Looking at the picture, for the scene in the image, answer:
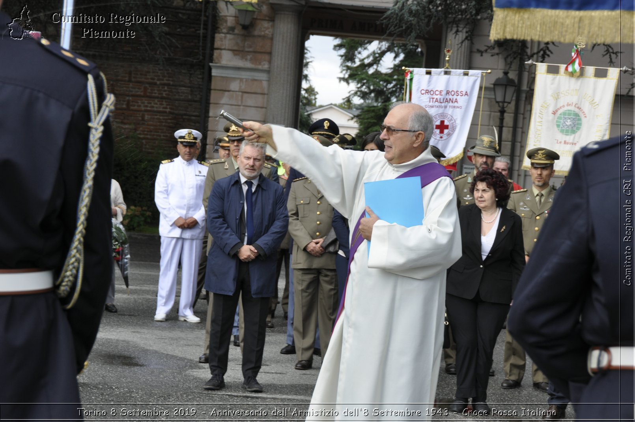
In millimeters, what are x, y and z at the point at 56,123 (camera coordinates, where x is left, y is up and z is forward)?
(817, 275, 2451)

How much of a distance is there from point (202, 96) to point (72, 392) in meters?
19.9

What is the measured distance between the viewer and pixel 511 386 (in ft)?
25.4

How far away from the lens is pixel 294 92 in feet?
61.3

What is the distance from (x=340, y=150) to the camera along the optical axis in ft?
17.0

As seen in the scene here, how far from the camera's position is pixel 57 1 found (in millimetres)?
18766

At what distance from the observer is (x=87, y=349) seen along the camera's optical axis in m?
2.80

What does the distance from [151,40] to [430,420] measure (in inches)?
744

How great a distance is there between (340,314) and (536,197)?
436 cm

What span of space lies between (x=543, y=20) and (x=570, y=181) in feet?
8.69

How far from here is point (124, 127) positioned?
23.0 metres

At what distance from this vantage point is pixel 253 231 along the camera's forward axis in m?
7.05

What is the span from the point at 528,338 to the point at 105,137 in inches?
60.6

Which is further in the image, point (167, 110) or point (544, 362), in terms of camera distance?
point (167, 110)

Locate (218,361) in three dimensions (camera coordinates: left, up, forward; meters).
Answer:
(0.85, -1.29, 6.70)

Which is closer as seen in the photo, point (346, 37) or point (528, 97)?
point (528, 97)

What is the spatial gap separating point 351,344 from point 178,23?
1999 centimetres

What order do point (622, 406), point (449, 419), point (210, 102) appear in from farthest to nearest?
1. point (210, 102)
2. point (449, 419)
3. point (622, 406)

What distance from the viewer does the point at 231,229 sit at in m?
7.04

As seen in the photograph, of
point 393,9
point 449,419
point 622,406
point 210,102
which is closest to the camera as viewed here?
point 622,406

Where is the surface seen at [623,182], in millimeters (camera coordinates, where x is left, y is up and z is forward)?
(-907, 84, 2314)

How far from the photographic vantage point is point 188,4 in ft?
75.6

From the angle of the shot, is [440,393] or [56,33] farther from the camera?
[56,33]
